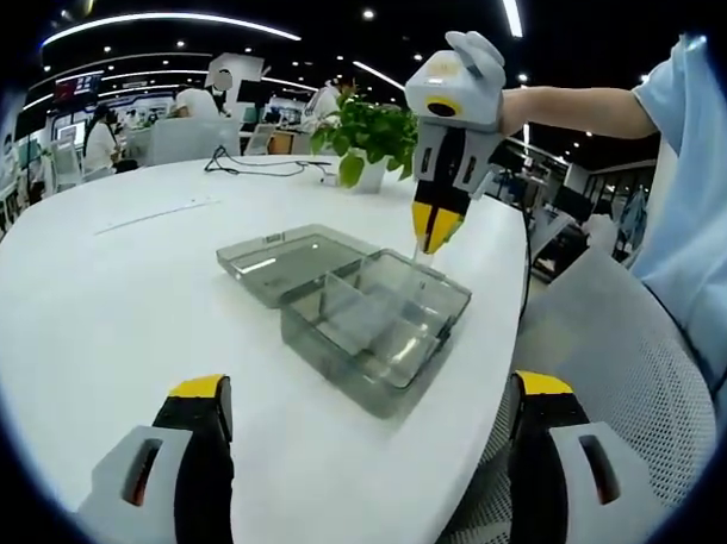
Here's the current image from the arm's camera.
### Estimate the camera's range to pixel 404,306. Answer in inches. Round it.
Approximately 11 inches.

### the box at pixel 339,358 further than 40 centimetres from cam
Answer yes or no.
No.

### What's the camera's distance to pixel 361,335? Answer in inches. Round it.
Approximately 9 inches.

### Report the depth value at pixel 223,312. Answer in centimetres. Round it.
Approximately 21 centimetres.

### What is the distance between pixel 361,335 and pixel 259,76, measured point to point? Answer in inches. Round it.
Approximately 224 inches.

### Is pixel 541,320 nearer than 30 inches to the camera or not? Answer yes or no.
Yes.

